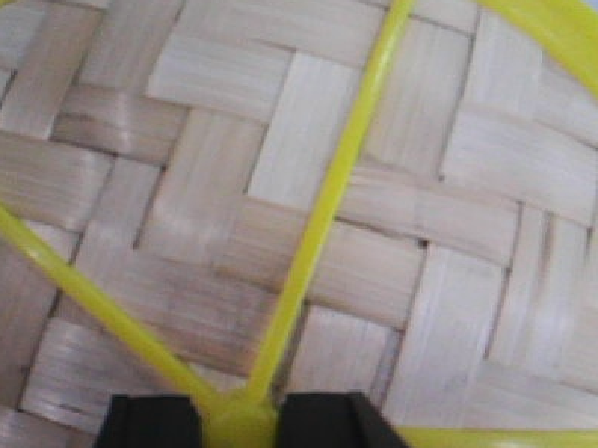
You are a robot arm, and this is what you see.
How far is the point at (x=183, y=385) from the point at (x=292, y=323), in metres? I'd say 0.022 m.
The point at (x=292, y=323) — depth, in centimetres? The point at (x=292, y=323) sits about 13.4 cm away.
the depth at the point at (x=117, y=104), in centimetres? Close to 14.4 cm.
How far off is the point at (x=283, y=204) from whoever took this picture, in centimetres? 14.0 cm from the camera.
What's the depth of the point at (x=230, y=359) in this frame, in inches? Approximately 5.2 in.
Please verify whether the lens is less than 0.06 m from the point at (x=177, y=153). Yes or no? no
